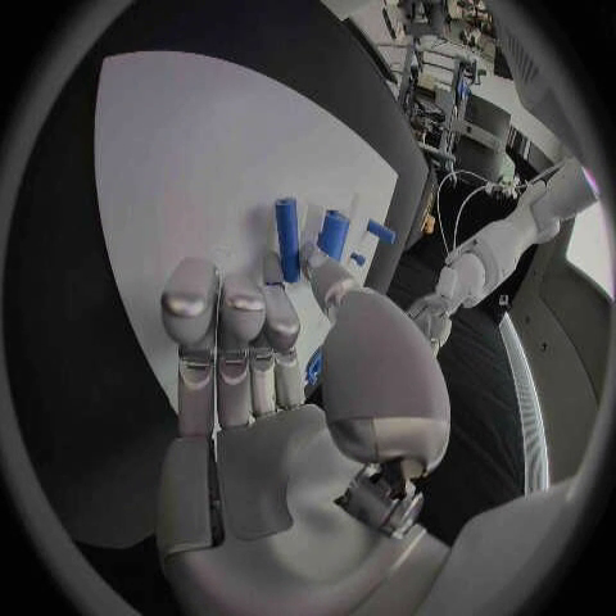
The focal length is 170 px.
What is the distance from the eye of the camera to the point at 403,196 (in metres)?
0.344

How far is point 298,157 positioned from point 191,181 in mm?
78

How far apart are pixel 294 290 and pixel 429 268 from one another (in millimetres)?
2819

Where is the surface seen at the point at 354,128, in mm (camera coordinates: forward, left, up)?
(135, -52, 146)

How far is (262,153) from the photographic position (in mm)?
91

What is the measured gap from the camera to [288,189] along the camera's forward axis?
0.392 feet

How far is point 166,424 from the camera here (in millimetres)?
119

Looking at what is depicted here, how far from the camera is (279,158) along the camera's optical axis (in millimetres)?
101

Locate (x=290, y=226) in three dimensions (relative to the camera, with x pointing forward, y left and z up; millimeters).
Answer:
(113, 9, 45)

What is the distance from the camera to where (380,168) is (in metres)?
0.205

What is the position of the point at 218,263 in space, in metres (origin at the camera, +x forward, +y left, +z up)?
(0.106, 0.057, 0.024)

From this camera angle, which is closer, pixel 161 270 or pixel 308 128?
pixel 161 270

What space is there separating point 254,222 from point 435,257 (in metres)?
3.102

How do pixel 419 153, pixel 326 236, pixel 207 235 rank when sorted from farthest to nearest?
pixel 419 153 → pixel 326 236 → pixel 207 235

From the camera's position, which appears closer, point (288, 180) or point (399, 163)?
point (288, 180)

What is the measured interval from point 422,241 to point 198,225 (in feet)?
10.342

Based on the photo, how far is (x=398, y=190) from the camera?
29.9 centimetres

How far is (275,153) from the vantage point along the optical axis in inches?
3.82

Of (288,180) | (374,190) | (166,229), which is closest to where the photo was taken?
(166,229)

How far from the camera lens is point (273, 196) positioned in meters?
0.114

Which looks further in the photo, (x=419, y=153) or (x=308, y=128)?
(x=419, y=153)

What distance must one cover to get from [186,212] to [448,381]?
159.4 centimetres

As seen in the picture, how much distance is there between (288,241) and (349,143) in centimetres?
11.3
